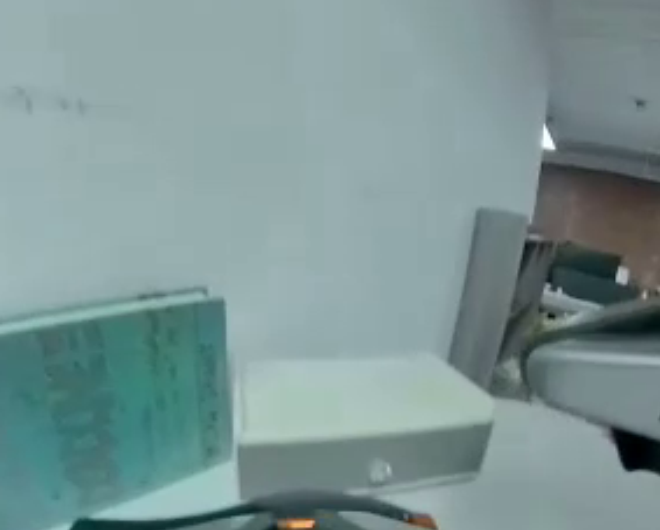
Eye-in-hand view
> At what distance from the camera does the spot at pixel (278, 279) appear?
41.9 cm
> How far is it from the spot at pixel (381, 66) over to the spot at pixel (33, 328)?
53.4 cm
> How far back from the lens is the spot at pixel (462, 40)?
72.3 cm
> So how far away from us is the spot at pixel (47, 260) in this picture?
22.5 cm
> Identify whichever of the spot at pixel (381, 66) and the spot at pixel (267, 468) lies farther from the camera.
The spot at pixel (381, 66)
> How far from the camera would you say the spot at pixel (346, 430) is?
27.0 cm
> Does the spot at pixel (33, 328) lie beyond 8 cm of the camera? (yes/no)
Yes
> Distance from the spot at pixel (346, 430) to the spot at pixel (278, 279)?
20.7 cm
